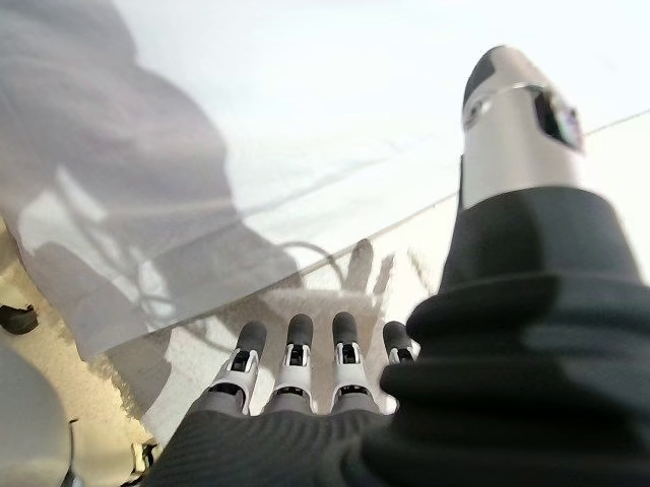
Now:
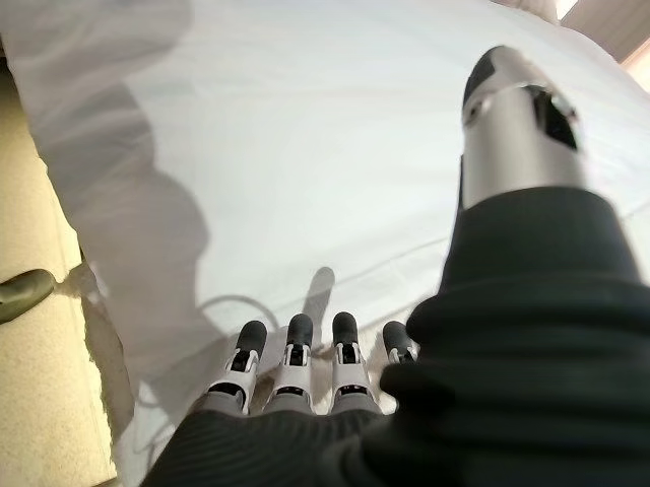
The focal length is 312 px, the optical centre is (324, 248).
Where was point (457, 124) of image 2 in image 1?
[457, 24]
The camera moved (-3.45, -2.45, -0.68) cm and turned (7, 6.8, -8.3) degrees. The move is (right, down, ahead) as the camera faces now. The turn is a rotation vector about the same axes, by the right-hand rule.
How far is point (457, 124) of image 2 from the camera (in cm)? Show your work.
Match in image 1: (457, 24)
Lens distortion: small
Without the rotation = (457, 24) rotated by (-7, -6.8, 8.3) degrees = (432, 102)
Disparity in x = 432 - 457 = -25 px
Pixels from centre = 432 - 324 = 108 px
Depth = (focal length * move right - pixels from centre * move ahead) / disparity = (312 * (-3.45) - 108 * (-0.68)) / (-25) = (-1076.4 - (-73.44)) / (-25) = -1002.96 / (-25) = 40.1 cm
